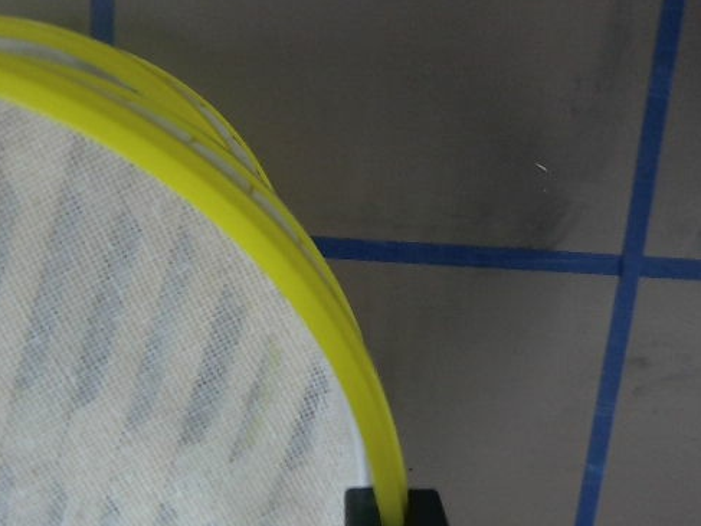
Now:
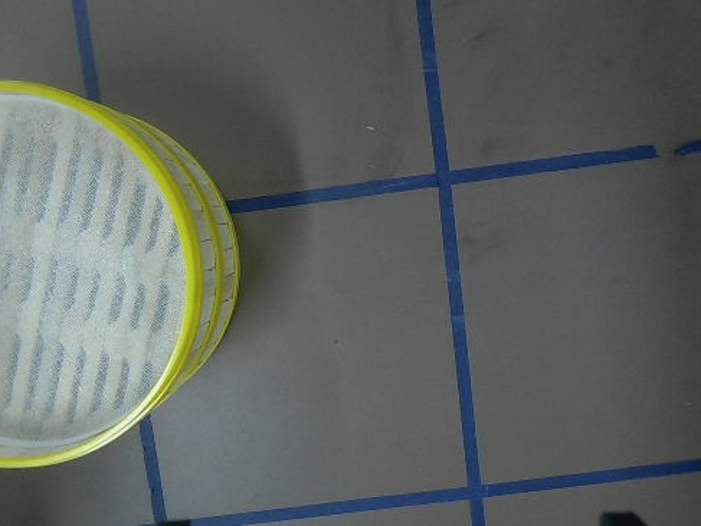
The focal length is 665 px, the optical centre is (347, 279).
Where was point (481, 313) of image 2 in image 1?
[630, 466]
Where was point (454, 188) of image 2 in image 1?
[642, 282]
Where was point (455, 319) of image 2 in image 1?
[591, 468]
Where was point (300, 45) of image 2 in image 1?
[464, 8]
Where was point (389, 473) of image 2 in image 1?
out of view
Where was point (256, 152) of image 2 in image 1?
[355, 166]
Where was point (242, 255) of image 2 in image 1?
hidden
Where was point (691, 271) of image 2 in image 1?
out of view
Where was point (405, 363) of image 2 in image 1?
[503, 515]
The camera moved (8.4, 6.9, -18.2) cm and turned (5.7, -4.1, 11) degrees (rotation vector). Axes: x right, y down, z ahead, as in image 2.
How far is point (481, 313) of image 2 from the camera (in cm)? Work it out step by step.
Match in image 1: (630, 466)
Lens distortion: small
With the camera's turn undone = (630, 466) rotated by (-5.7, 4.1, -11) degrees = (737, 481)
Disparity in x = 737 − 481 = 256 px
Pixels from centre = 737 − 347 = 390 px
Depth = (focal length × move right − pixels from centre × move ahead) ÷ disparity = (665 × 8.4 − 390 × (-18.2)) ÷ 256 = (5586 − (-7098)) ÷ 256 = 12684 ÷ 256 = 49.5 cm
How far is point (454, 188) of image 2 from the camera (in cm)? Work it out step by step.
Match in image 1: (642, 282)
Lens distortion: small
With the camera's turn undone = (642, 282) rotated by (-5.7, 4.1, -11) degrees = (702, 286)
Disparity in x = 702 − 454 = 248 px
Pixels from centre = 702 − 347 = 355 px
Depth = (focal length × move right − pixels from centre × move ahead) ÷ disparity = (665 × 8.4 − 355 × (-18.2)) ÷ 248 = (5586 − (-6461)) ÷ 248 = 12047 ÷ 248 = 48.6 cm
